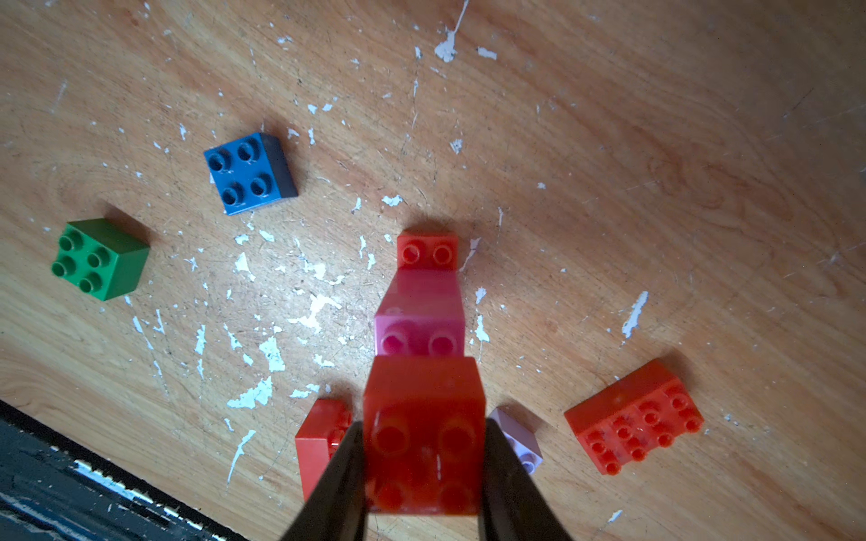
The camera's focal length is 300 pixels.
Robot, how far forward along the tool axis is the green brick located at (100, 256) from your fingertips?
8.6 centimetres in the pointing direction.
how far do I still have to push forward to be even with the red studded plastic brick located at (633, 419)
5.6 centimetres forward.
The gripper needs to line up with the blue brick located at (248, 166); what side-to-side move does that take?
Approximately 9.0 centimetres to the left.
To aim at the green brick located at (100, 256), where should the TCP go, across and up or down?
Move 17.8 centimetres to the left and 1.7 centimetres up to align with the green brick located at (100, 256).
What's the left-right separation from the fingertips to the red studded plastic brick located at (633, 419)?
My estimate is 11.9 centimetres to the right.
Up or down in my own frame, to aim at the blue brick located at (248, 166)?
Up, toward the blue brick located at (248, 166).
